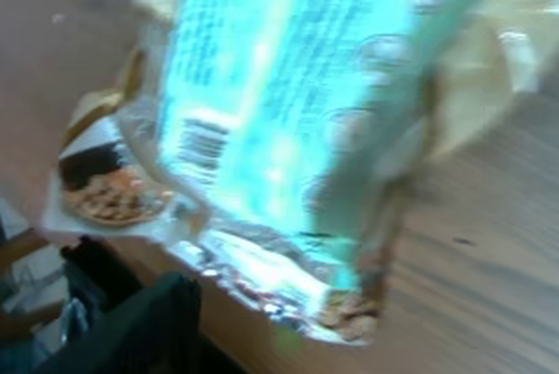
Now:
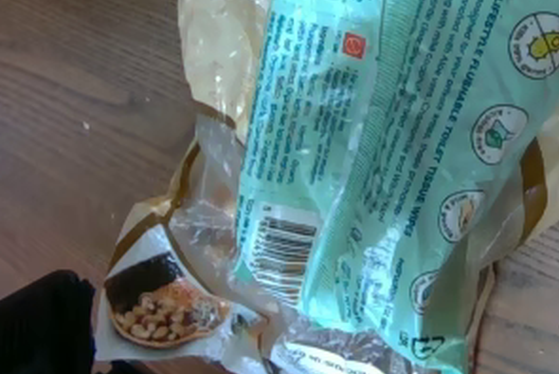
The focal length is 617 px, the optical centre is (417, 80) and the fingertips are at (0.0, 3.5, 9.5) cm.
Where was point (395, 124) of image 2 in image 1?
[296, 42]
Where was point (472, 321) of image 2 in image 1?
[376, 228]
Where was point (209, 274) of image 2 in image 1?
[152, 164]
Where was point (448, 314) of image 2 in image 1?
[340, 216]
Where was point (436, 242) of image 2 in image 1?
[321, 150]
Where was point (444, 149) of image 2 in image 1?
[337, 68]
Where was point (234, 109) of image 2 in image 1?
[174, 14]
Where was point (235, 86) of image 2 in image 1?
out of view
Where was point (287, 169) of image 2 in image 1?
[204, 74]
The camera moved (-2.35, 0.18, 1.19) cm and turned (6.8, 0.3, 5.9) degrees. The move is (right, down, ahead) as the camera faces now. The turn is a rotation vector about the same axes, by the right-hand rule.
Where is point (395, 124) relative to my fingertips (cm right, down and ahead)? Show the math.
In image 1: (296, 42)
Lens distortion: small
With the camera's turn undone = (296, 42) rotated by (-6.8, -0.3, -5.9) degrees = (293, 128)
Disparity in x = 293 - 395 = -102 px
Pixels from centre = 293 - 417 = -124 px
Depth = (focal length * move right - pixels from centre * move ahead) / disparity = (617 * (-2.35) - (-124) * 1.19) / (-102) = (-1449.95 - (-147.56)) / (-102) = -1302.39 / (-102) = 12.8 cm
Right of the camera = (x - centre x) * depth / focal length = (395 - 417) * 12.8 / 617 = -0.5 cm
Down from the camera = (y - centre y) * depth / focal length = (124 - 80) * 12.8 / 617 = 0.9 cm
Offset = (right, down, depth) - fingertips = (-0.5, 0.9, 12.8) - (0.0, 3.5, 9.5) = (-0.5, -2.6, 3.3) cm
Would closing now pinch that exact spot? no
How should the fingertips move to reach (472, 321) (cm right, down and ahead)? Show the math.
In image 1: (376, 228)
Lens distortion: small
With the camera's turn undone = (376, 228) rotated by (-6.8, -0.3, -5.9) degrees = (391, 312)
Disparity in x = 391 - 472 = -81 px
Pixels from centre = 391 - 417 = -26 px
Depth = (focal length * move right - pixels from centre * move ahead) / disparity = (617 * (-2.35) - (-26) * 1.19) / (-81) = (-1449.95 - (-30.94)) / (-81) = -1419.01 / (-81) = 17.5 cm
Right of the camera = (x - centre x) * depth / focal length = (472 - 417) * 17.5 / 617 = 1.6 cm
Down from the camera = (y - centre y) * depth / focal length = (321 - 80) * 17.5 / 617 = 6.8 cm
Offset = (right, down, depth) - fingertips = (1.6, 6.8, 17.5) - (0.0, 3.5, 9.5) = (1.6, 3.3, 8.0) cm
Would closing now pinch that exact spot? no
